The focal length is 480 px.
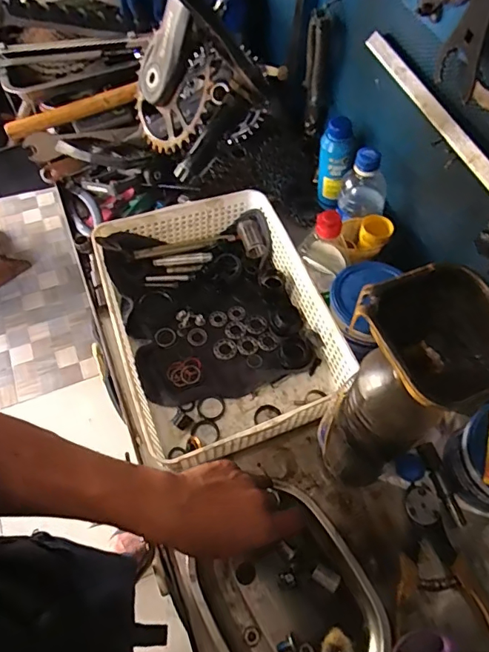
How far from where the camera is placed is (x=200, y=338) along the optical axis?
64.3cm

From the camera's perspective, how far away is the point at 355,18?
0.61 metres

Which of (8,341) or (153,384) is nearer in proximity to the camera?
(153,384)

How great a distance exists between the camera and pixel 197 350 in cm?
63.5

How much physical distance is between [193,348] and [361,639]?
0.37m

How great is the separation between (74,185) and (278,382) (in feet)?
1.52

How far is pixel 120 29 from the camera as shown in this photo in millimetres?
792

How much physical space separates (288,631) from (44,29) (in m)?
0.90

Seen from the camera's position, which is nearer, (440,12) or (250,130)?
(440,12)

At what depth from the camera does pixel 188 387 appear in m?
0.61

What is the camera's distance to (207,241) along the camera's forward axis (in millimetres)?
698

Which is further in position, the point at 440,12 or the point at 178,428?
the point at 178,428

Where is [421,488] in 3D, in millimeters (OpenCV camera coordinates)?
(201, 185, 552)

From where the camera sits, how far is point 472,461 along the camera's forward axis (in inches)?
19.49

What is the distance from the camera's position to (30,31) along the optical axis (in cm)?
79.2

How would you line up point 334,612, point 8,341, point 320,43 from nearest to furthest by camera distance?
point 334,612, point 320,43, point 8,341

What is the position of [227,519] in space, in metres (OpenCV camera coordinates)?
(-0.015, 0.171, 0.432)

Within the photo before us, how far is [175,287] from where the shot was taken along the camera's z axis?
0.68m

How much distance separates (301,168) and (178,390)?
1.334 feet

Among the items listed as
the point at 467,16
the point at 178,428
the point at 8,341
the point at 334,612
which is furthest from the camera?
the point at 8,341

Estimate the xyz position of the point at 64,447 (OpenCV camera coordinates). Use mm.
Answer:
(-152, 102, 416)

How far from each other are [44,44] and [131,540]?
3.630 feet

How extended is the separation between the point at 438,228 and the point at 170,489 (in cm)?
41.6
